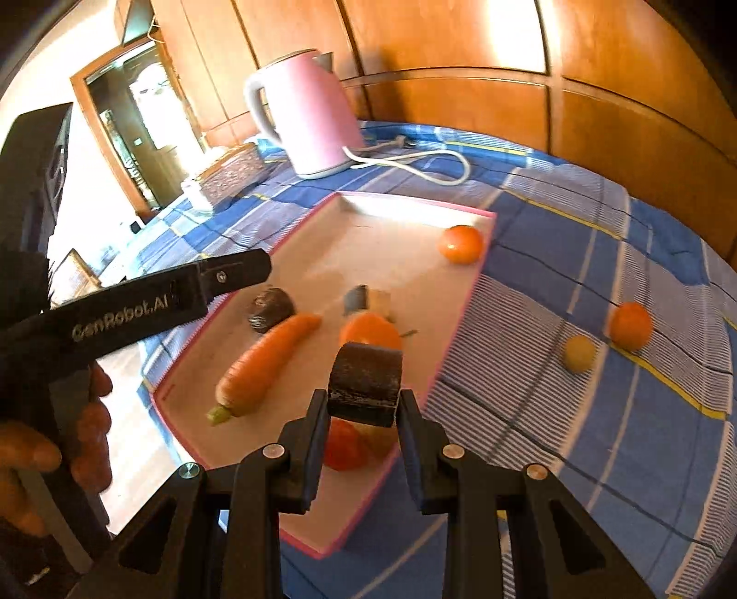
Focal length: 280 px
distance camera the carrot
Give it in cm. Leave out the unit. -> 17.5
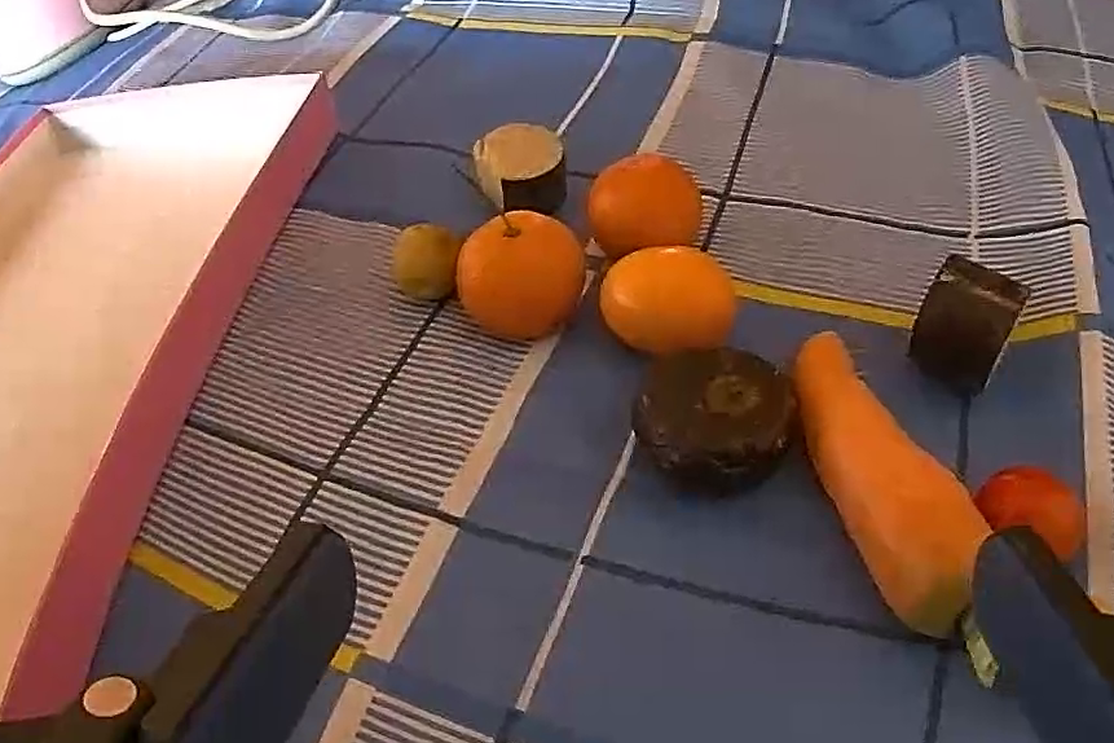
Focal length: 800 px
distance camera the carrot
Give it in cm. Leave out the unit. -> 17.4
